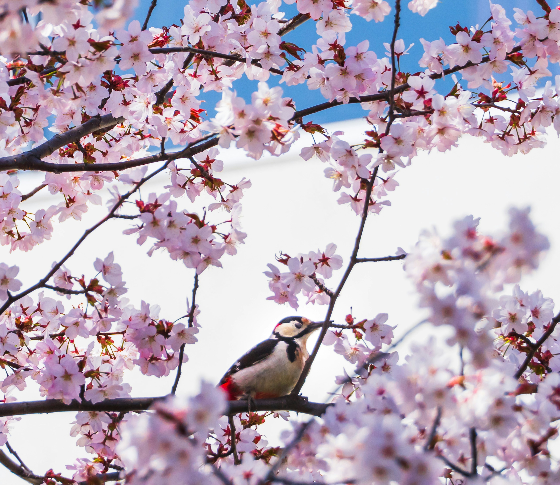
Tell me how long the blossom cluster at [303, 276] is, end to end. [millimeters] Don't use digits.

Ninety-nine millimetres.

Find which of the blossom cluster at [303, 276] and the bird perched on branch lies farther from the camera.

The bird perched on branch.

How wide does the hand have to open to take the bird perched on branch? [millimeters] Don't use digits.

Seventy-five millimetres.

